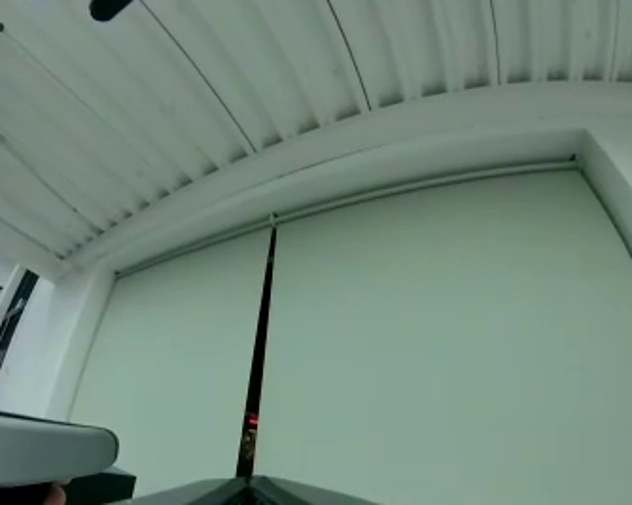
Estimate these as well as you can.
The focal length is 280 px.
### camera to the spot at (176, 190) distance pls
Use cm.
198.4 cm

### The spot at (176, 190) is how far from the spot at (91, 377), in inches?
62.1 in

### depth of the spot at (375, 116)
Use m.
1.545 m

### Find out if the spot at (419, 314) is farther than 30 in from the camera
Yes

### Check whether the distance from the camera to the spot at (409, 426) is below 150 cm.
Yes

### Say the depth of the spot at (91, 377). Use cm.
155.5 cm

